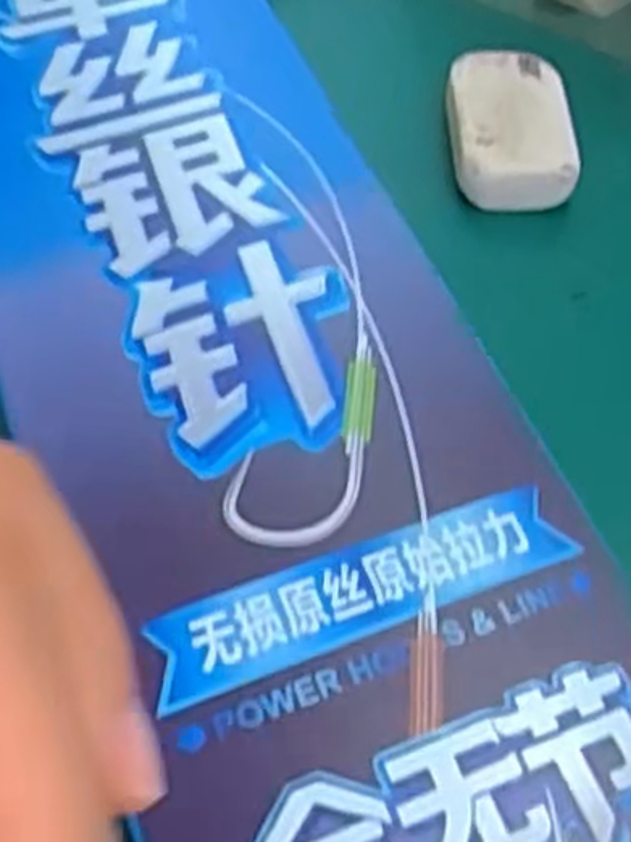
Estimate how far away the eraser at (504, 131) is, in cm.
28.5
